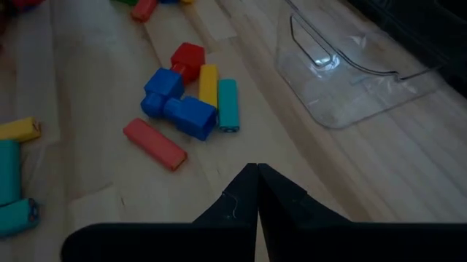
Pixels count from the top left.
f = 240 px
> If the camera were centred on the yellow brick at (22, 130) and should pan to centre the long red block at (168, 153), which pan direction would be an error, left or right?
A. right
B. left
B
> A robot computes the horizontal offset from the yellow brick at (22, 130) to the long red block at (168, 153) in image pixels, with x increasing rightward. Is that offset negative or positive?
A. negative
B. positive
B
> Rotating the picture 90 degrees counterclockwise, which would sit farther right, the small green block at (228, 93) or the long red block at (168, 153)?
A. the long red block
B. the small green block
A
